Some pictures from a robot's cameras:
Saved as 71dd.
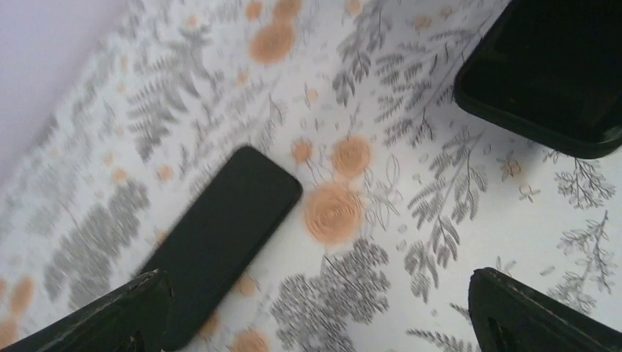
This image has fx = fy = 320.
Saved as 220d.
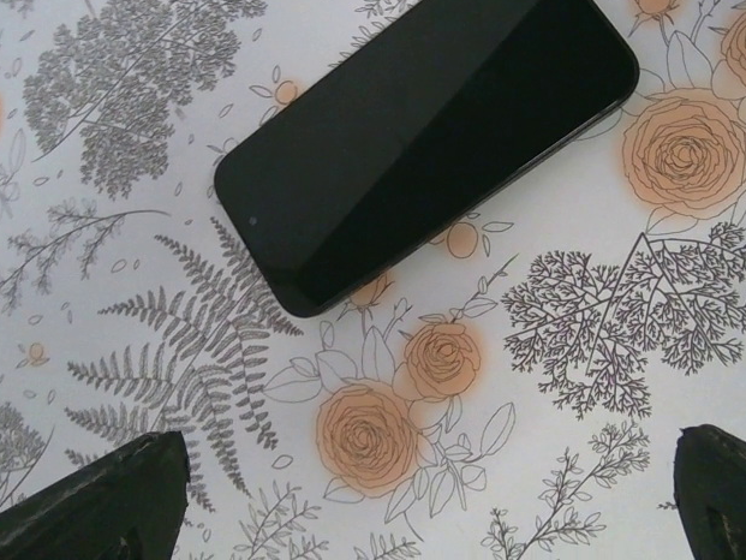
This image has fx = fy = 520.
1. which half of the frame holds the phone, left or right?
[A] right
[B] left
[A] right
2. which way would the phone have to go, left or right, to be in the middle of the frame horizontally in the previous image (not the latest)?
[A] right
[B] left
[A] right
